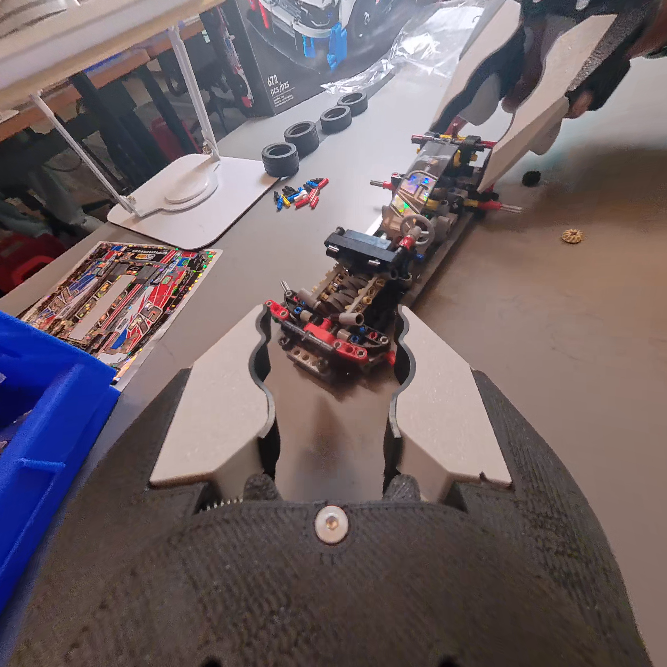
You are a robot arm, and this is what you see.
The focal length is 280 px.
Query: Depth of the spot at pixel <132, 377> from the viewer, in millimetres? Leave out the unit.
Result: 229
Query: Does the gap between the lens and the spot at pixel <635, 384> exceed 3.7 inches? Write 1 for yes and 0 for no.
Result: 1
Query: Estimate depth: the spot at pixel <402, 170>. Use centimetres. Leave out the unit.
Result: 30.2
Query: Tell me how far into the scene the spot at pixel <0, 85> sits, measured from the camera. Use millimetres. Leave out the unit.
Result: 201
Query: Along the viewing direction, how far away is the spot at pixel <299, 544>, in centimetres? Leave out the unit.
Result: 4.7
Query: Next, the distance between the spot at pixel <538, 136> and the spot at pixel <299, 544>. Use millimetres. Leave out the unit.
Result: 266
